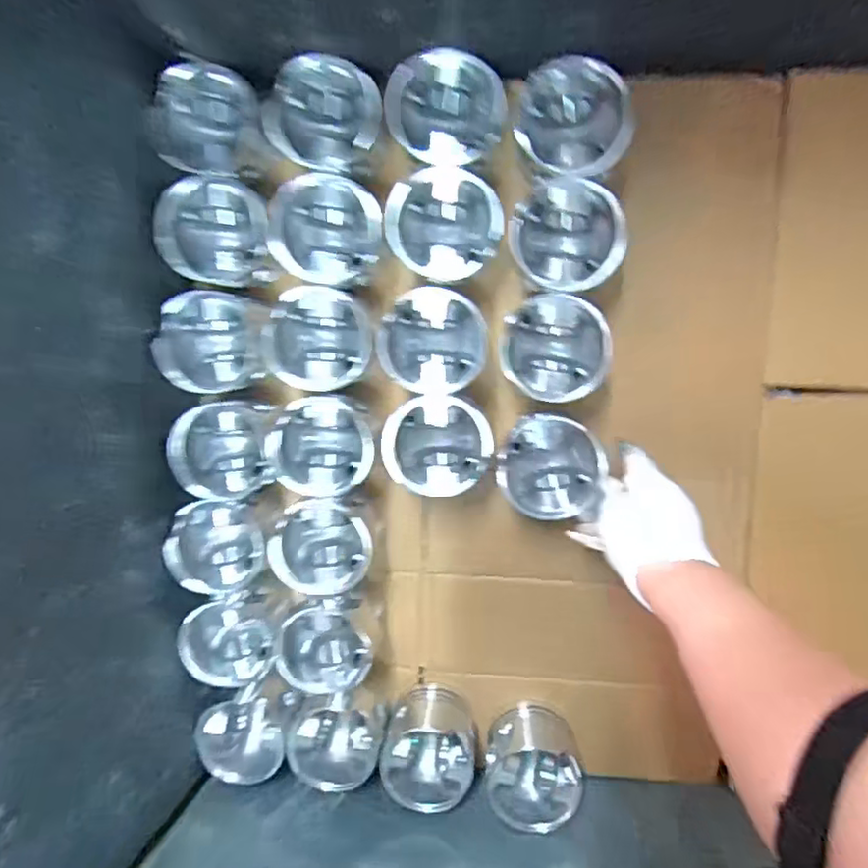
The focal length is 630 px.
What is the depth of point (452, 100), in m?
0.50
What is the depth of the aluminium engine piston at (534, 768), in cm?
63.2
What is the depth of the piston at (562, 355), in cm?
55.1
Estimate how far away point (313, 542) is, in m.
0.56
